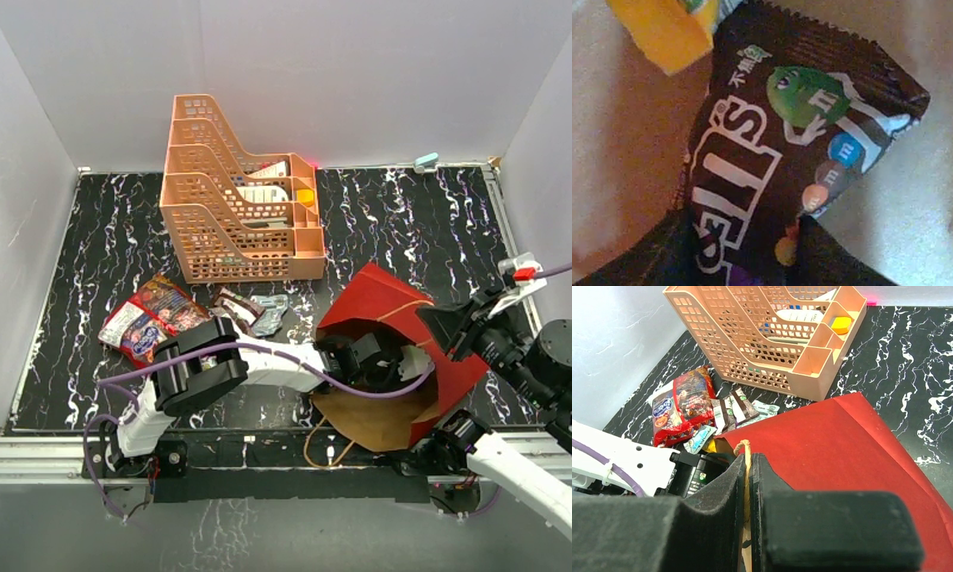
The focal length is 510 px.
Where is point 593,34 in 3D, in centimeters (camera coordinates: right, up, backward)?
(-5.4, 3.5, -16.3)

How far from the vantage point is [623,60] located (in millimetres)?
161

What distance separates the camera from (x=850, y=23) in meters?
0.152

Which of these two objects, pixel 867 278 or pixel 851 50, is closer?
pixel 867 278

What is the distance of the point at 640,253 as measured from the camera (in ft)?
0.351

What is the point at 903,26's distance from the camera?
15.0 cm

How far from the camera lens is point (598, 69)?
6.38 inches

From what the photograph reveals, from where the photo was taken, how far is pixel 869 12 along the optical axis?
0.151 meters

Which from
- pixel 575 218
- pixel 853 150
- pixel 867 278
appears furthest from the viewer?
pixel 575 218

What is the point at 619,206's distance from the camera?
158mm

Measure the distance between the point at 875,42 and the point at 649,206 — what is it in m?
0.083

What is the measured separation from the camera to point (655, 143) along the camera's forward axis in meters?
0.158

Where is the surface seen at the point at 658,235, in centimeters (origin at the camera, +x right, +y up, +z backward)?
(-2.5, -2.2, -12.1)

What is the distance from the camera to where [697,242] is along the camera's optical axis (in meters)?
0.133

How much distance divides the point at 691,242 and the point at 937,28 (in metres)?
0.092

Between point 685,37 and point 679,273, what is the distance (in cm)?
6.0

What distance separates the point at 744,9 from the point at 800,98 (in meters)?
0.037

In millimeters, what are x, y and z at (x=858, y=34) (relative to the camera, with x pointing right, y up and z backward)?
(28, 31, -150)

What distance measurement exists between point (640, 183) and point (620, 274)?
6.6cm

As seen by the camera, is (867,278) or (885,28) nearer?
(867,278)

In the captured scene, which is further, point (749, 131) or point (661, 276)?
point (749, 131)

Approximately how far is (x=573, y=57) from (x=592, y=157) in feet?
0.107

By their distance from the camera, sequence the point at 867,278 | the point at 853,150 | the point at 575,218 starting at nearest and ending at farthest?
the point at 867,278 < the point at 853,150 < the point at 575,218
